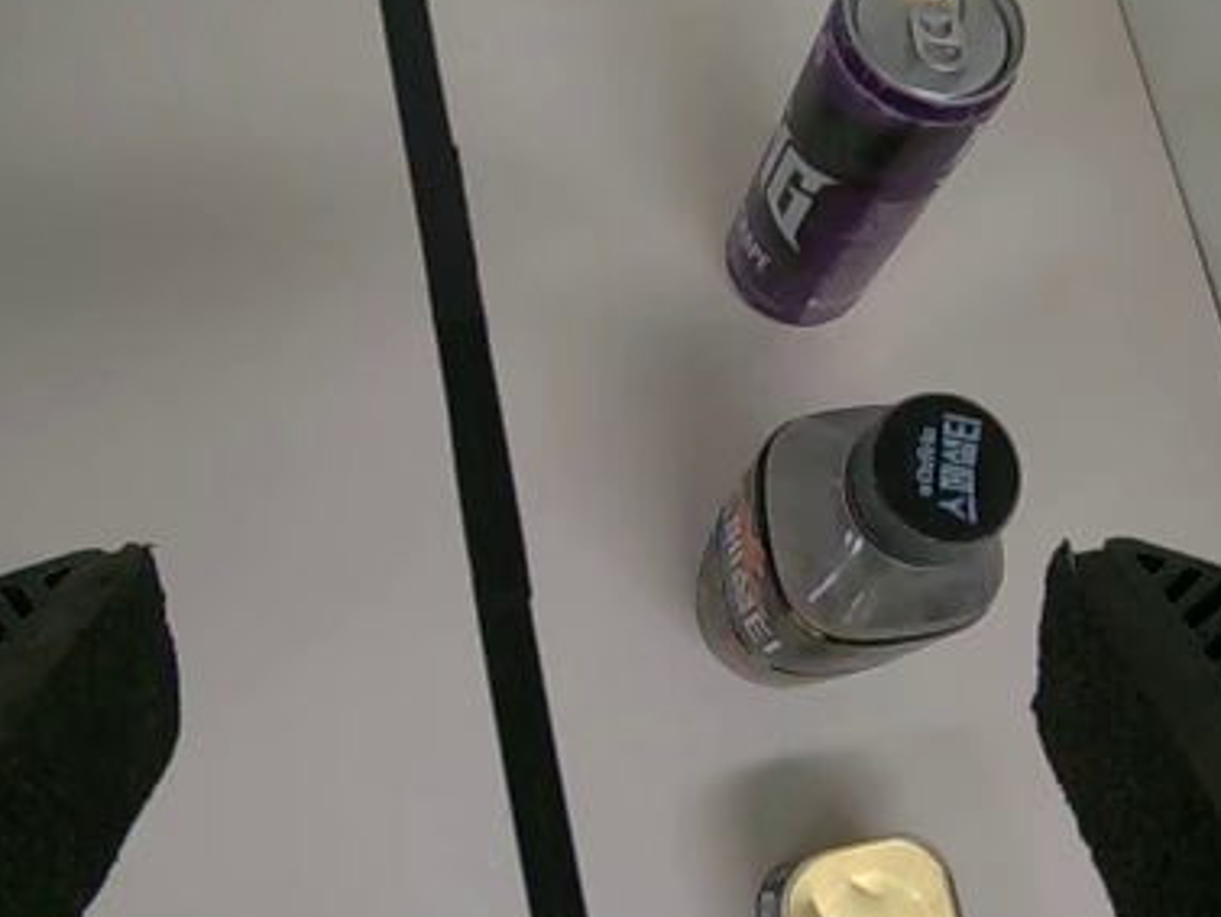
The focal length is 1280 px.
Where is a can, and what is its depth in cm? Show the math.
Position in the image: (914, 53)
Endpoints: (790, 95), (946, 173)
Size in the image = sqrt((946 - 790)^2 + (173 - 95)^2) = 174 px
Physical size ≈ 5.3 cm
Depth = focal length * physical size / size in the image = 1280 * 5.3 / 174 = 39.0 cm
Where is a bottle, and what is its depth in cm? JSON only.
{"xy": [850, 555], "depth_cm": 32.6}
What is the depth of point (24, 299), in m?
0.44
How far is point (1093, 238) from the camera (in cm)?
53.1
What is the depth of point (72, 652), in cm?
9.3
